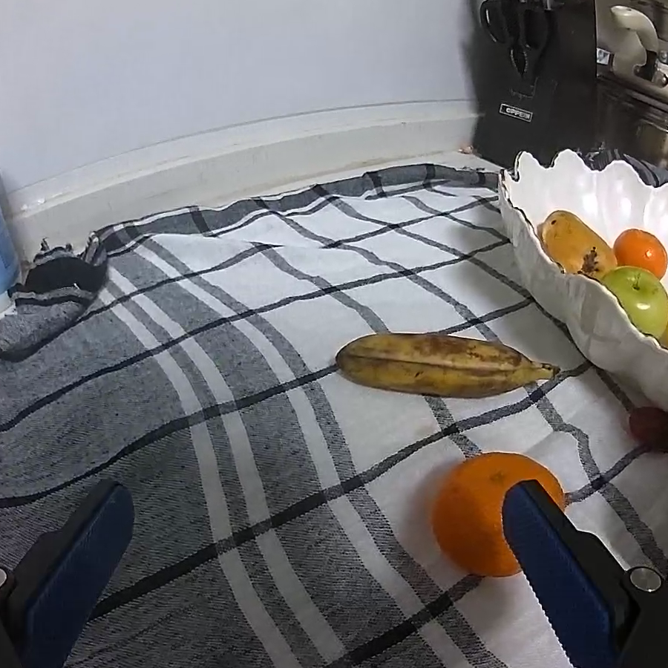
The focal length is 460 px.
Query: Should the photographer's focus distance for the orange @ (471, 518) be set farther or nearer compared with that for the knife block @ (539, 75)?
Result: nearer
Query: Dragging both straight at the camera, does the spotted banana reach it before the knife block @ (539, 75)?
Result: yes
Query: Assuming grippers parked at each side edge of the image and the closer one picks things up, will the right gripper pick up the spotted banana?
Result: yes
